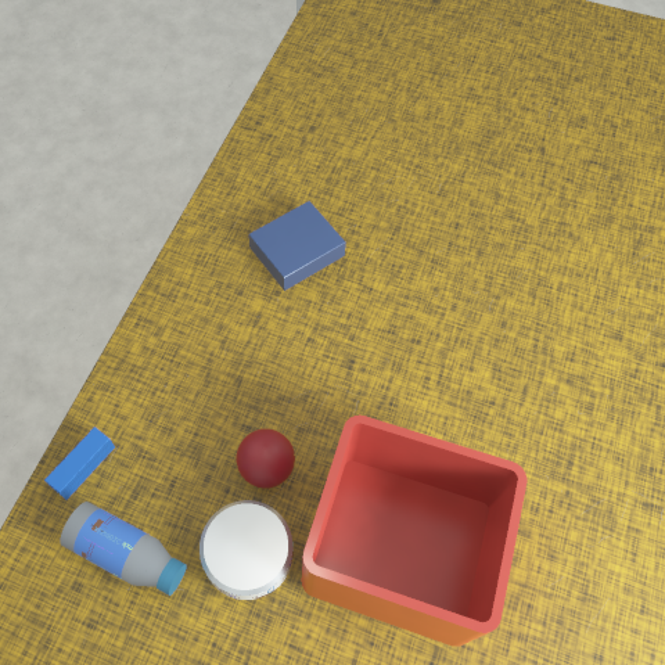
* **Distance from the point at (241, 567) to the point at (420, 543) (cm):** 17
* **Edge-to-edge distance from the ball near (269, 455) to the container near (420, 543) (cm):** 4
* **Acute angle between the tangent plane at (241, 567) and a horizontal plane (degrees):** 0
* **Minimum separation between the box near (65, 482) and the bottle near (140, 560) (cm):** 3
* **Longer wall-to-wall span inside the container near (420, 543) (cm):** 14
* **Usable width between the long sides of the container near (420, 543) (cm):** 13
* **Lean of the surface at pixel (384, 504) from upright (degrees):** 90
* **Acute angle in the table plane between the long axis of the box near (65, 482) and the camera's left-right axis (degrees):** 54
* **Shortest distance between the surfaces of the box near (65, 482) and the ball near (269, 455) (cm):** 13
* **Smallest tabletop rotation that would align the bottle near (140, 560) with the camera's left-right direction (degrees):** 25
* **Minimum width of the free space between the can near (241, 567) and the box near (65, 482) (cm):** 13
